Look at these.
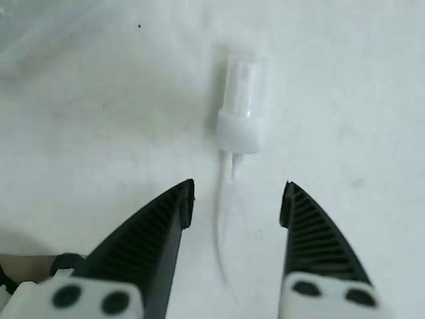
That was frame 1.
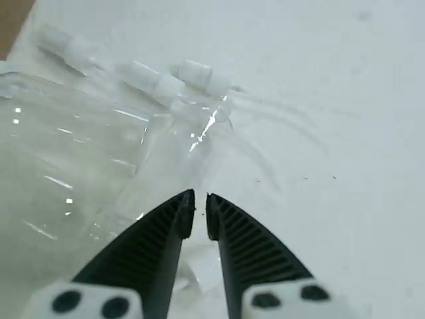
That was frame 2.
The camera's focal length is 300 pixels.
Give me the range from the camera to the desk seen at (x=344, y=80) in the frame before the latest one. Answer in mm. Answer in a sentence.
The scene depth at the desk seen at (x=344, y=80) in the frame before the latest one is 148mm.
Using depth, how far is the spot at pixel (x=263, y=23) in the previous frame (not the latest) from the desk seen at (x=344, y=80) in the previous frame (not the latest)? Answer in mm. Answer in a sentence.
The spot at pixel (x=263, y=23) in the previous frame (not the latest) and the desk seen at (x=344, y=80) in the previous frame (not the latest) sit about 49mm from each other.
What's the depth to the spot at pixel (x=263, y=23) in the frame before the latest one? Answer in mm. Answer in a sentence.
In camera coordinates, the spot at pixel (x=263, y=23) in the frame before the latest one has a depth of 139mm.
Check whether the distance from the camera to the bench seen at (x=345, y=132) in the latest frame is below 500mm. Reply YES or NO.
YES
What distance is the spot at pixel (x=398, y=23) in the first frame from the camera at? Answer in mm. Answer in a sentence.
The camera sees the spot at pixel (x=398, y=23) in the first frame at a depth of 138mm.
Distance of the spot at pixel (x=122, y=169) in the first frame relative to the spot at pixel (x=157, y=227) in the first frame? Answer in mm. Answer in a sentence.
The segment joining the spot at pixel (x=157, y=227) in the first frame and the spot at pixel (x=122, y=169) in the first frame has a length of 71mm.
